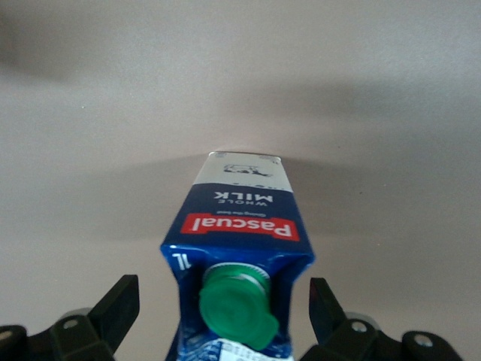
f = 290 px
[request] If I want the fingers aimed exactly at the green cap, how do I shift them without going forward? [cm] Tell me briefly.
[reply] Go 0.8 cm to the right and 2.4 cm up.
